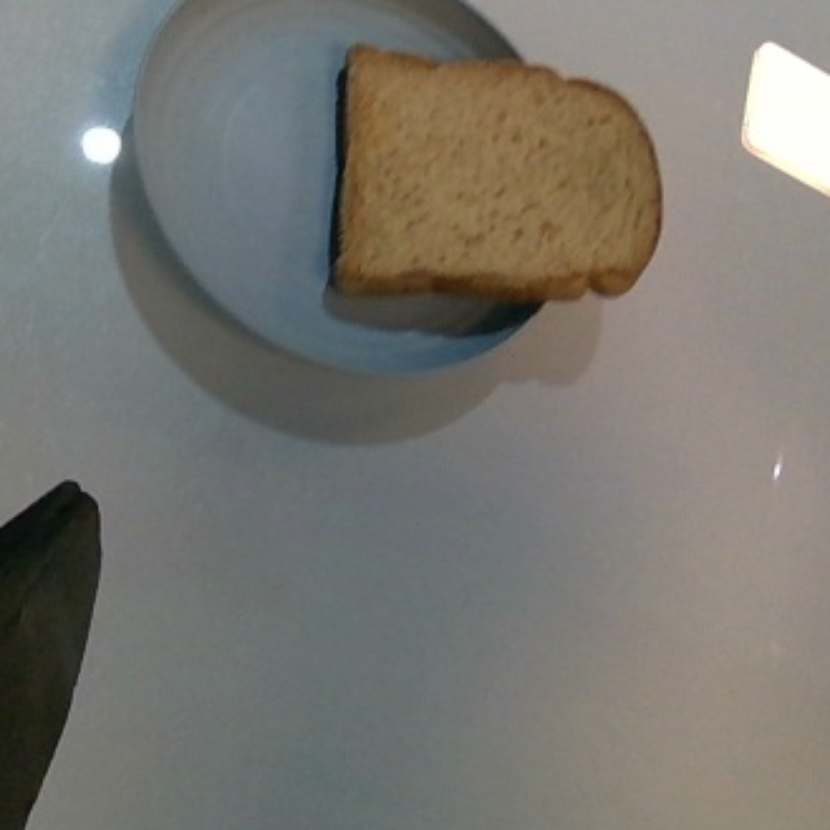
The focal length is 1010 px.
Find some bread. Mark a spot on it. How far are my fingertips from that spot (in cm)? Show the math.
Where the fingertips would meet: pixel (502, 526), depth ≈ 10.2 cm
Bread: pixel (498, 180), depth ≈ 41.8 cm
Forward = object depth − fingertip depth = 41.8 − 10.2 = 31.6 cm
Right of the fingertips ≈ 2.6 cm
Down from the fingertips ≈ -7.7 cm
Distance = √(forward² + right² + down²) = √(31.6² + 2.6² + (-7.7)²) = 32.6 cm
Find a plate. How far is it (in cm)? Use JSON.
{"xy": [233, 124], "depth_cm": 41.6}
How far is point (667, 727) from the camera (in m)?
0.42
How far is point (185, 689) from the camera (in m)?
0.34
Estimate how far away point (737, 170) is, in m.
0.55
